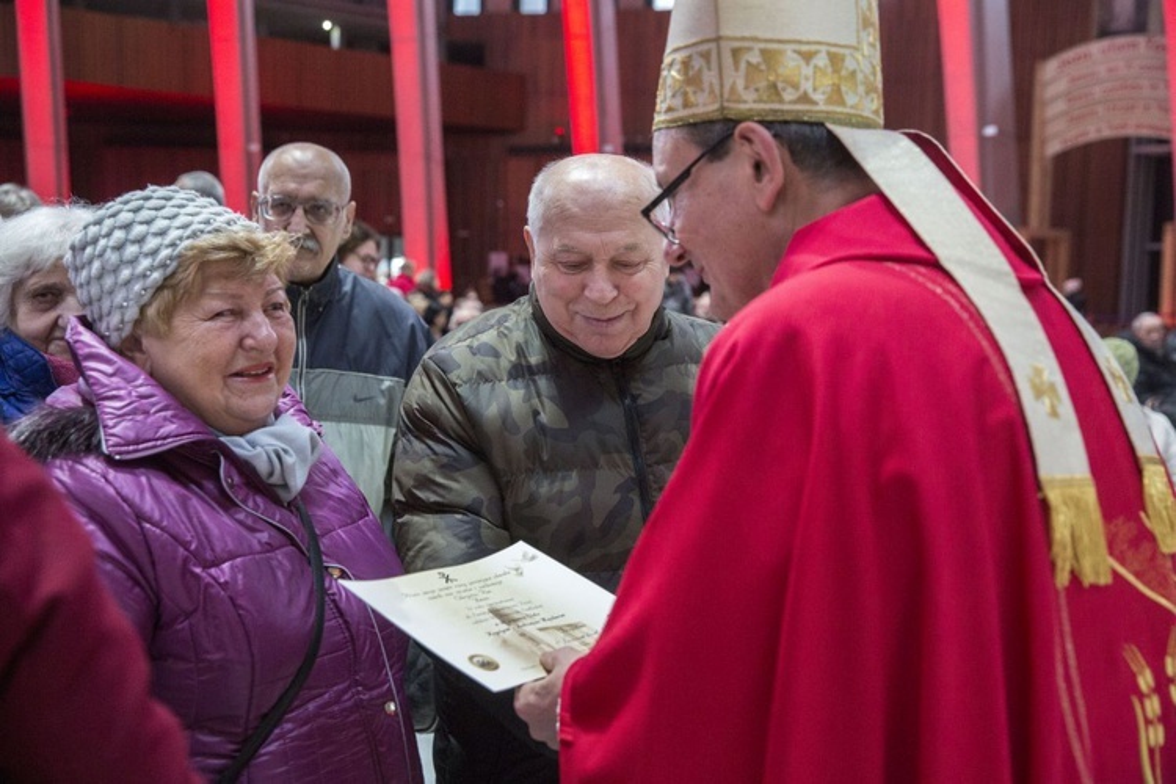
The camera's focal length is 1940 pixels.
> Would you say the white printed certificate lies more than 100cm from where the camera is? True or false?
True
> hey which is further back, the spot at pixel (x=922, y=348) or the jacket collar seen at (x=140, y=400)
The jacket collar seen at (x=140, y=400)
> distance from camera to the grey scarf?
268cm
